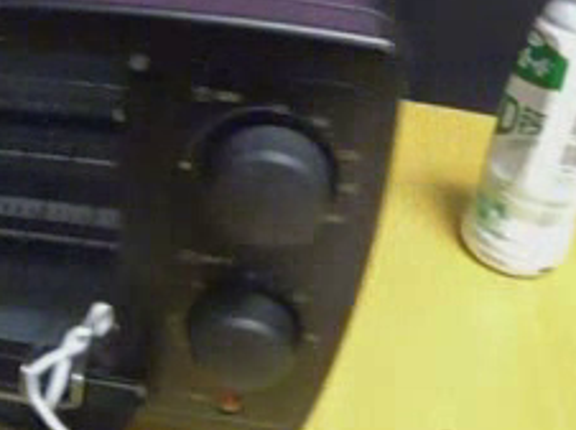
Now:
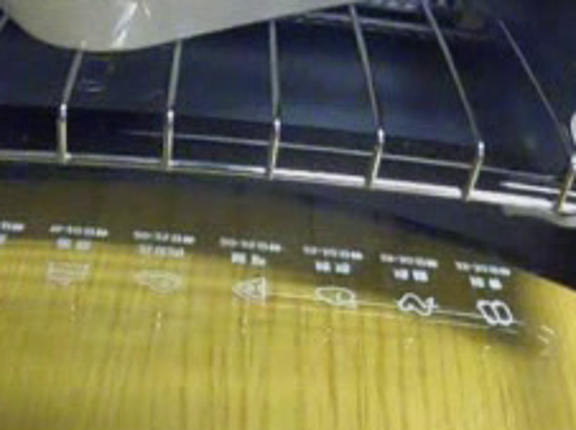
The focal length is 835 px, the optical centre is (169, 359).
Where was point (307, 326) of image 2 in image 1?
out of view
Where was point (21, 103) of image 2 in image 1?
out of view
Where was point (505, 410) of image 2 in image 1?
out of view
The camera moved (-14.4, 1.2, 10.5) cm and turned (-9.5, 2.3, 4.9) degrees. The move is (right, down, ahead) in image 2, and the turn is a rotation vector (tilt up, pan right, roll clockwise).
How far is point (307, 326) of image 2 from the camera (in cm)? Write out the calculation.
In image 1: out of view, so can't triangulate
Estimated depth ~ 21.4 cm
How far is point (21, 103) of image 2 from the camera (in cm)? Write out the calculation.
In image 1: out of view, so can't triangulate
Estimated depth ~ 19.1 cm
